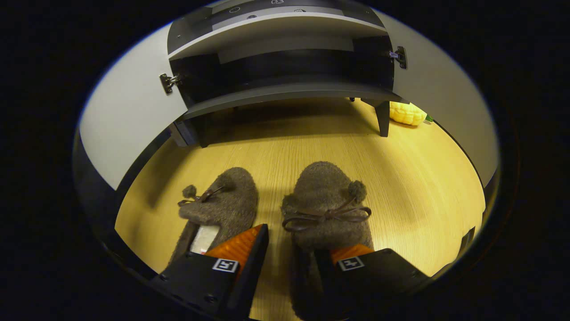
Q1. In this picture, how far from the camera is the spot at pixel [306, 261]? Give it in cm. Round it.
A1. It's about 9 cm away.

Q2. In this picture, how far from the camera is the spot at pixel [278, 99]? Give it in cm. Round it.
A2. It's about 24 cm away.

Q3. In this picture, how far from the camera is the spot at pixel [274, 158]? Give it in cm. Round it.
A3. It's about 28 cm away.

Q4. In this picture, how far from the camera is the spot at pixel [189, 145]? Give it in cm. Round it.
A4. It's about 39 cm away.

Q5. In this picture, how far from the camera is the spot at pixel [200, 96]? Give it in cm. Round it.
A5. It's about 33 cm away.

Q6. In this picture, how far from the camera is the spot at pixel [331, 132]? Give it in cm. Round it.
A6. It's about 32 cm away.

